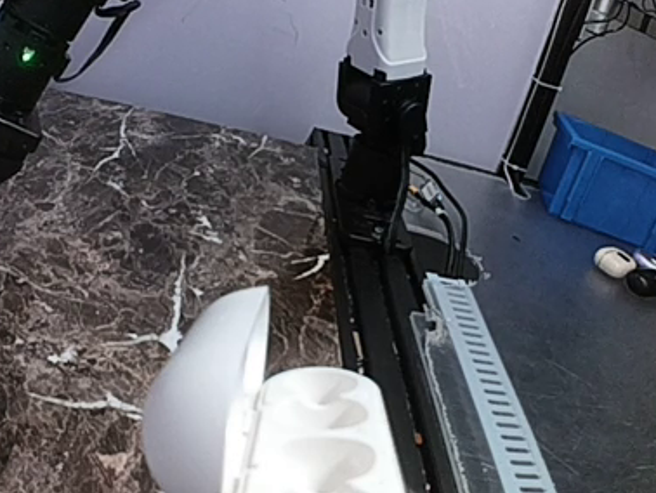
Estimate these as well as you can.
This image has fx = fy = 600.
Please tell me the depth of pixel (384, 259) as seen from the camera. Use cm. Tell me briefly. Relative to the camera, pixel (384, 259) sits at a depth of 52.4 cm.
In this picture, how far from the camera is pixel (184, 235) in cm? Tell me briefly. Pixel (184, 235) appears at a camera distance of 47.0 cm.
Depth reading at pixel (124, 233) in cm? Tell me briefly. The camera sees pixel (124, 233) at a depth of 44.6 cm.
